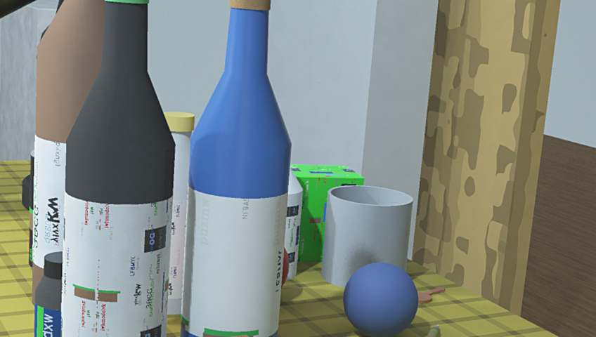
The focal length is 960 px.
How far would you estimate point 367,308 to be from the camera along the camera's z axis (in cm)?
82.5

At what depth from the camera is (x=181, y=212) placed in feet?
2.81

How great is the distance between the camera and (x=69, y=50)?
0.81 meters

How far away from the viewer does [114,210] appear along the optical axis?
652 mm

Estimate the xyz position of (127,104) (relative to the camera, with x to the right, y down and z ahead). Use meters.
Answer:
(-0.115, -0.043, 0.651)

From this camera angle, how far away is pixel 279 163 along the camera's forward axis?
2.310ft

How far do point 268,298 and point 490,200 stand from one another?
5.428 feet

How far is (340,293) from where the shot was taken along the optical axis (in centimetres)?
96.9

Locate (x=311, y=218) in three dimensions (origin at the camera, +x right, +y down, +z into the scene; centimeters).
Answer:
(1.5, 5.5, 105.6)

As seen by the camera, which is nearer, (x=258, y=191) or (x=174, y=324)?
(x=258, y=191)

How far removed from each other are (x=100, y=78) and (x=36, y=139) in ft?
0.68

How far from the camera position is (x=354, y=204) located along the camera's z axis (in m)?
0.97

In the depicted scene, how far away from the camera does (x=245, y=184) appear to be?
69.3cm

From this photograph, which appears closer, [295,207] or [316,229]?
[295,207]

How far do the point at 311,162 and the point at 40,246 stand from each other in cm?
165.9

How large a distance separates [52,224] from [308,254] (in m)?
0.32

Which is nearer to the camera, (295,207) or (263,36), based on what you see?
(263,36)

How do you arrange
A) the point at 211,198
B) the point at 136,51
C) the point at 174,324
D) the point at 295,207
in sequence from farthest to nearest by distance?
the point at 295,207, the point at 174,324, the point at 211,198, the point at 136,51

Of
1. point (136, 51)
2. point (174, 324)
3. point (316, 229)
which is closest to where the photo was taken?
point (136, 51)

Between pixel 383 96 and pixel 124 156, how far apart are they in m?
1.65

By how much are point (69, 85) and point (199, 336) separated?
24.5 centimetres

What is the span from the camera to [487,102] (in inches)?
90.74

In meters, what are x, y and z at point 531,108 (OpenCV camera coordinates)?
(0.535, -0.138, 2.208)
